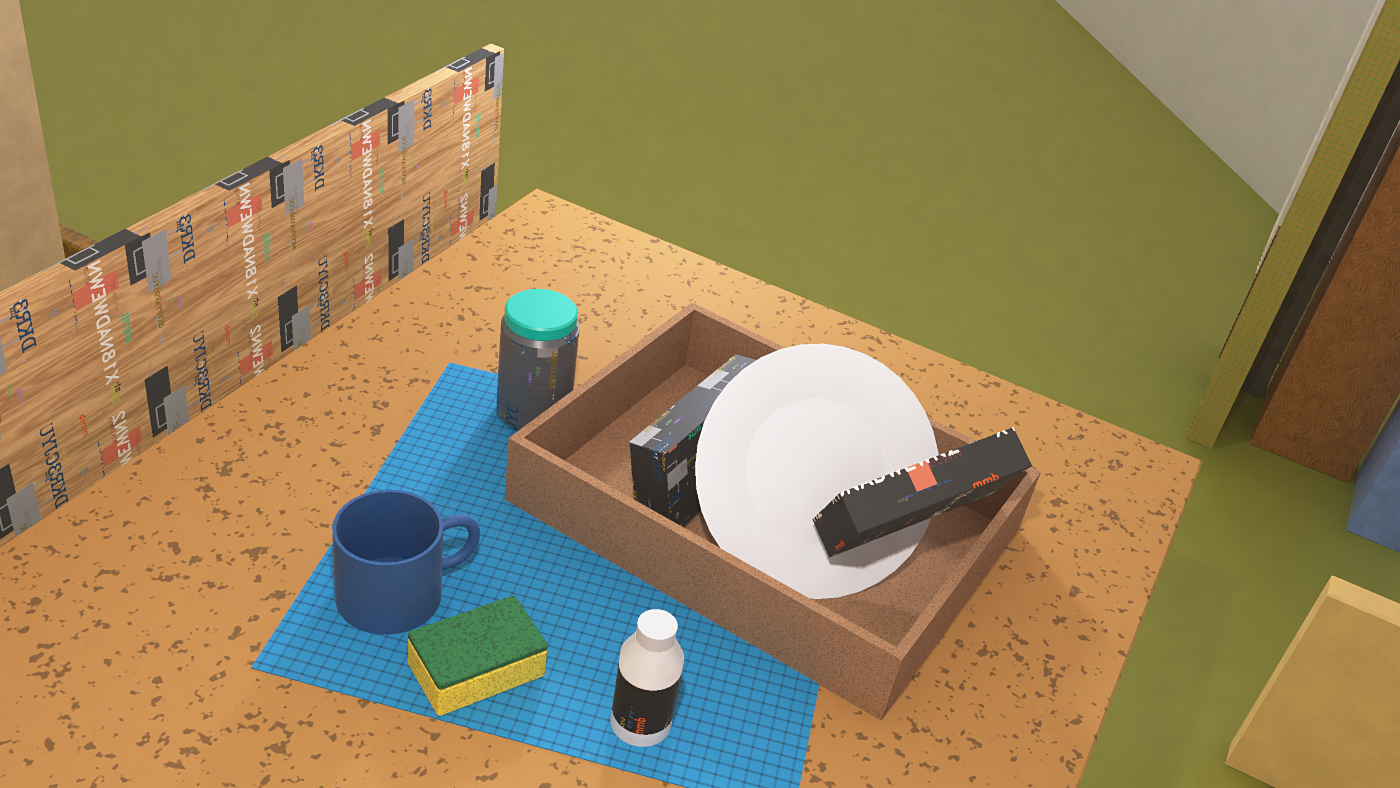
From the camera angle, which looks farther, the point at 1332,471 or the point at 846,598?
the point at 1332,471

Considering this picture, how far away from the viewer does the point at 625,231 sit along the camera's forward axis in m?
1.661

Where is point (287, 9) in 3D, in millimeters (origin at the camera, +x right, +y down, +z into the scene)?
(-1264, -1178, 4129)

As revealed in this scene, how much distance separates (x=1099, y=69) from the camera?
4.637m

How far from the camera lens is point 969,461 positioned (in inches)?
45.05

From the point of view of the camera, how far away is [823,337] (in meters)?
1.538

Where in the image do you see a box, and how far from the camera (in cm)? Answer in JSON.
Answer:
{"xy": [920, 491], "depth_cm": 112.8}

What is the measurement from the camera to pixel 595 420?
4.346 ft

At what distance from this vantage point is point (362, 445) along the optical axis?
4.228ft

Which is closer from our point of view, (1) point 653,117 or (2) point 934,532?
(2) point 934,532

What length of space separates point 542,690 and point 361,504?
0.216 metres

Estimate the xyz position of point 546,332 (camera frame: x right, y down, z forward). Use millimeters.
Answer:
(-143, -57, 1257)

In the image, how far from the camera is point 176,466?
1232 millimetres

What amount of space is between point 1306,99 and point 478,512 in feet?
11.023

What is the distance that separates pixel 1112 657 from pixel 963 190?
2.744 metres

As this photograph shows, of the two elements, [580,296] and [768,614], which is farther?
[580,296]

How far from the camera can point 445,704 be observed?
104.6cm

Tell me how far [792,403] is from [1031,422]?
0.367m

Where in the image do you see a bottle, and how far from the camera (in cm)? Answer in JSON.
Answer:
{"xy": [647, 681], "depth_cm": 100.9}
